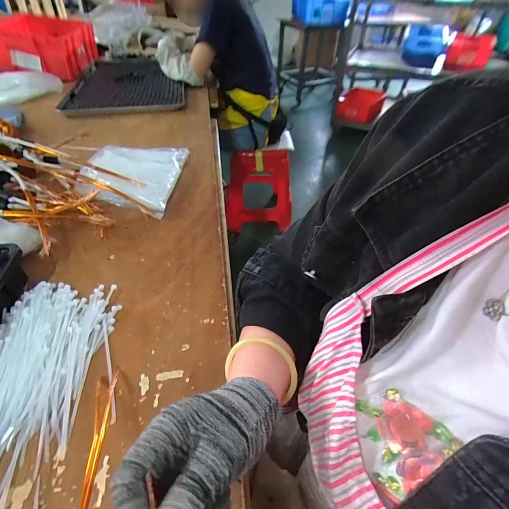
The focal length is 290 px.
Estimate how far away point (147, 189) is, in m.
0.60
